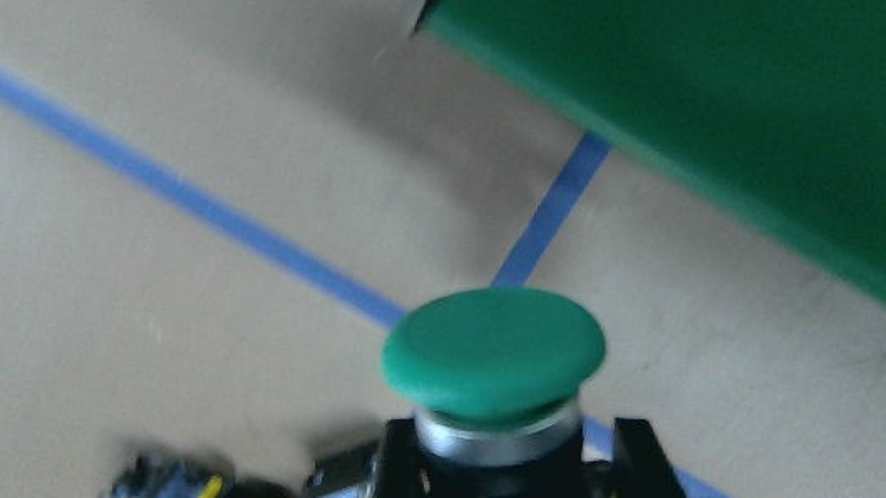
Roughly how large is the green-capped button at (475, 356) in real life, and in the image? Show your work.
Real span ≈ 4.1 cm
Edges: (384, 356), (603, 356)
Span in pixels = 603 - 384 = 219 px
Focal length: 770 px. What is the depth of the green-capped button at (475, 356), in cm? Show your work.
Depth = focal length * real span / span in pixels = 770 * 4.1 / 219 = 14.4 cm
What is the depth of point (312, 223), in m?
0.272
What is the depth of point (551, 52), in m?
0.181
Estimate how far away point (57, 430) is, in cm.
30.3
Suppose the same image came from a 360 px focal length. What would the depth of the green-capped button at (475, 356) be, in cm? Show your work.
Depth = focal length * real span / span in pixels = 360 * 4.1 / 219 = 6.7 cm
